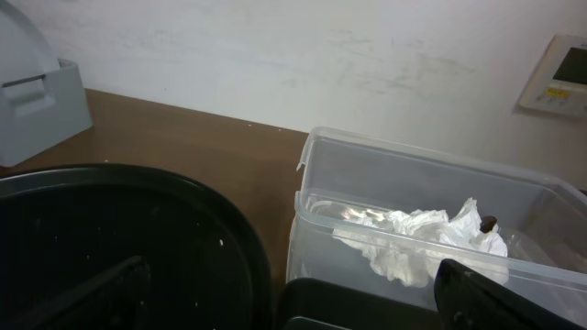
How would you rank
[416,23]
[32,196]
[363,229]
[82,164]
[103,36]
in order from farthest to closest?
[103,36]
[416,23]
[82,164]
[32,196]
[363,229]

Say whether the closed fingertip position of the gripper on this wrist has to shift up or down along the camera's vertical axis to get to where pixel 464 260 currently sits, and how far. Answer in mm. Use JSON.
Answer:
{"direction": "down", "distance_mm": 39}

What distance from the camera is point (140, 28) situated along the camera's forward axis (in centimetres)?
57.2

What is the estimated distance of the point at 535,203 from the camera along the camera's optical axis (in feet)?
1.256

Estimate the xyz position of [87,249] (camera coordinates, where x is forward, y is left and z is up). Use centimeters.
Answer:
(28.7, 19.8, -8.3)

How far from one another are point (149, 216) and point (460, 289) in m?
0.332

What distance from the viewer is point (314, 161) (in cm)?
39.8

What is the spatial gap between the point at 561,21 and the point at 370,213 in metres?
0.459

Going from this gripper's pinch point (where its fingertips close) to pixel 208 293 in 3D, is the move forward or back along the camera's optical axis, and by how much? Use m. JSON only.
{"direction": "forward", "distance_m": 0.172}

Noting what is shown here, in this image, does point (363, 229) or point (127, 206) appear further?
point (127, 206)

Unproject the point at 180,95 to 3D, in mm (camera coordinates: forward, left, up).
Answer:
(627, 233, 144)

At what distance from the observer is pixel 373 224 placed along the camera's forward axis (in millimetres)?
368

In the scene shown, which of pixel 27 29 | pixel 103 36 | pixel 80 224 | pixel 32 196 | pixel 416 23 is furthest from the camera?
pixel 103 36

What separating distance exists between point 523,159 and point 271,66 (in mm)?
542

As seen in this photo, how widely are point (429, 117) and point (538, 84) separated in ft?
0.605

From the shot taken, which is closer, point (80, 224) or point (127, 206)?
point (80, 224)

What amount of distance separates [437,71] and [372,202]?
0.975 feet

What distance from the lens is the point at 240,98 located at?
613mm

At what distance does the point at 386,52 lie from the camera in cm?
53.9

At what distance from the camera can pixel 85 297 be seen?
67mm

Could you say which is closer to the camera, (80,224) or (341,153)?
(80,224)

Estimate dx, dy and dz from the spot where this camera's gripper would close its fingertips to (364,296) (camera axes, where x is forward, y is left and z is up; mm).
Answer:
(149, -61, -74)

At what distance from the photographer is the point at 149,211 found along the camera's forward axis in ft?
1.134

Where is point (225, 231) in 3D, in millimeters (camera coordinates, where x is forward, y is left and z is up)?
(336, 74, -76)

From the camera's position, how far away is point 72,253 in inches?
11.07

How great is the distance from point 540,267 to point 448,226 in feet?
0.387

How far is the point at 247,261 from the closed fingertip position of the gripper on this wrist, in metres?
0.224
